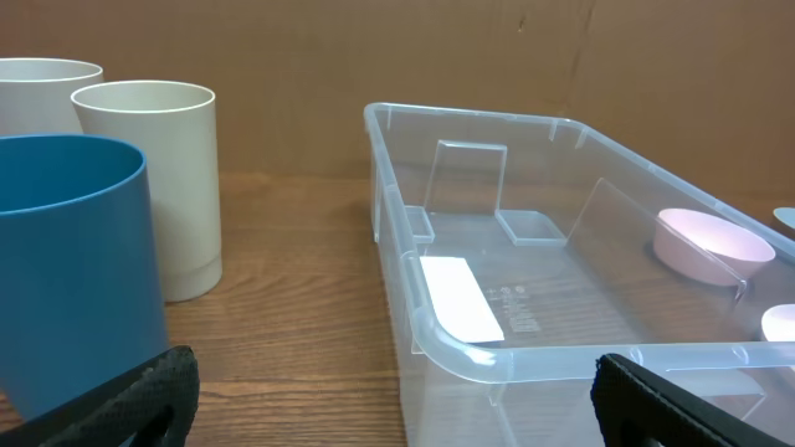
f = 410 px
Operator: Which gripper side, left or right, should face the blue cup @ (81, 299) for a sideways push, as the camera sees it? Answer in JSON.
Robot: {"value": "left"}
Operator: Which way should the blue cup @ (81, 299) slide to get farther from the centre of the photo, right or left? Answer in JSON.
Robot: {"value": "left"}
